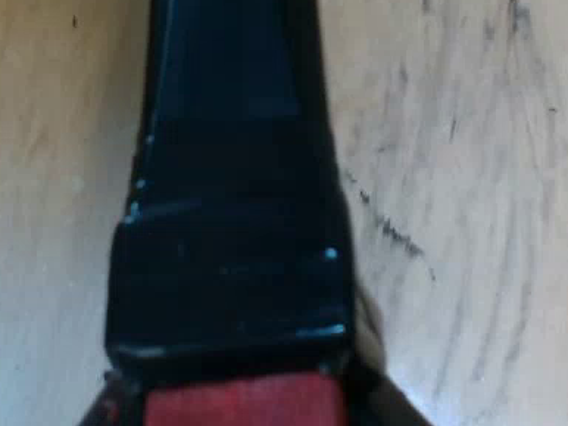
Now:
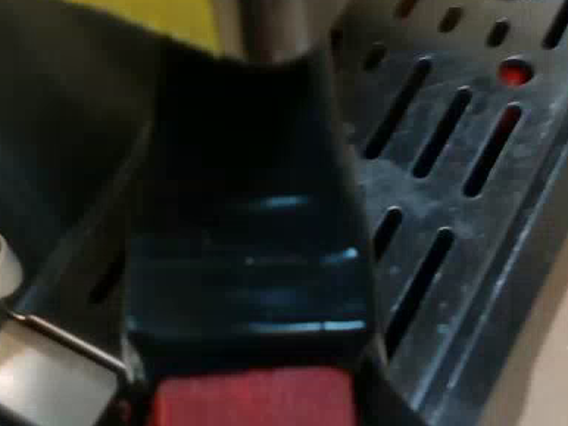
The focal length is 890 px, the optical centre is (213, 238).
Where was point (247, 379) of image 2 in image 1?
moved
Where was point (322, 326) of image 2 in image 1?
moved
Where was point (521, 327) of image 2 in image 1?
out of view
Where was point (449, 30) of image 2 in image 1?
out of view
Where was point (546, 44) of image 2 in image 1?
out of view
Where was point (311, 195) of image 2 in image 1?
moved
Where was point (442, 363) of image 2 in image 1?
out of view
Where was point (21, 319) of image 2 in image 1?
out of view
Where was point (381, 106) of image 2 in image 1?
out of view
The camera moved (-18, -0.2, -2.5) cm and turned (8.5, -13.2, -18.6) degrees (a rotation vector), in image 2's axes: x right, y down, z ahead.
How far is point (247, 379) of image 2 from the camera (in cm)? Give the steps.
Same point in image 1: it moved, so can't triangulate
Depth by eye ≈ 8.7 cm
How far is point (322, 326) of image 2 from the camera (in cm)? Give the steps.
Same point in image 1: it moved, so can't triangulate
Depth by eye ≈ 8.6 cm
